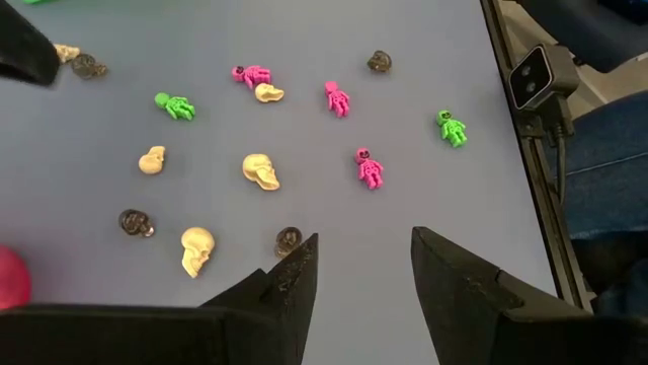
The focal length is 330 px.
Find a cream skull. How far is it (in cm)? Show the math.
Location: (257, 163)
Edges: (252, 154), (265, 189)
Span in the image = √((265 - 252)² + (189 - 154)²) = 37 px
Physical span ≈ 2.8 cm
Distance from the camera = focal length × physical span / span in the image = 330 × 2.8 / 37 = 25.0 cm
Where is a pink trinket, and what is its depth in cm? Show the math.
Location: (253, 75)
Edges: (234, 78), (270, 76)
Span in the image = √((270 - 234)² + (78 - 76)²) = 36 px
Physical span ≈ 3.3 cm
Distance from the camera = focal length × physical span / span in the image = 330 × 3.3 / 36 = 30.2 cm
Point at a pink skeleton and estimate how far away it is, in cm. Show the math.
Location: (370, 168)
Edges: (356, 154), (381, 185)
Span in the image = √((381 - 356)² + (185 - 154)²) = 40 px
Physical span ≈ 3.2 cm
Distance from the camera = focal length × physical span / span in the image = 330 × 3.2 / 40 = 26.4 cm
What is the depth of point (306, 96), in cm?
30.3
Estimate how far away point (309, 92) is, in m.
0.305
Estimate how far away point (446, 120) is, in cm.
28.9
